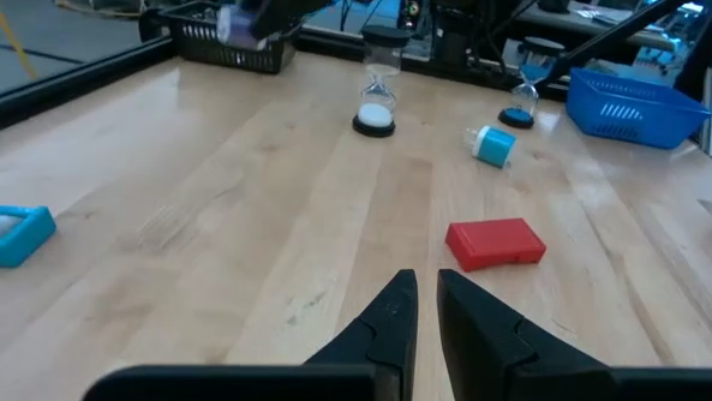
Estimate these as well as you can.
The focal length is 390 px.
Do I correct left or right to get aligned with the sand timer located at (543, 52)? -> right
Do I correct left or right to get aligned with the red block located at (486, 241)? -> right
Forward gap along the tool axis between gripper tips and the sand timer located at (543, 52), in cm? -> 38.7
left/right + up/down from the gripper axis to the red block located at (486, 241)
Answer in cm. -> right by 5.6, down by 5.2
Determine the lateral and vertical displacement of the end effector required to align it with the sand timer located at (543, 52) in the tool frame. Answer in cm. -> right by 16.8, up by 7.9
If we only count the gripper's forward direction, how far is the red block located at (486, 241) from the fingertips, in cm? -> 14.4
